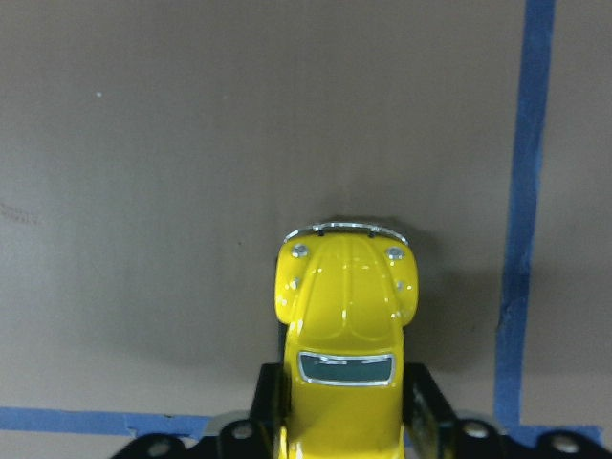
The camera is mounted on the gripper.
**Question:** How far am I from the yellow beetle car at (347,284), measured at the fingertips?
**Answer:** 4.9 centimeters

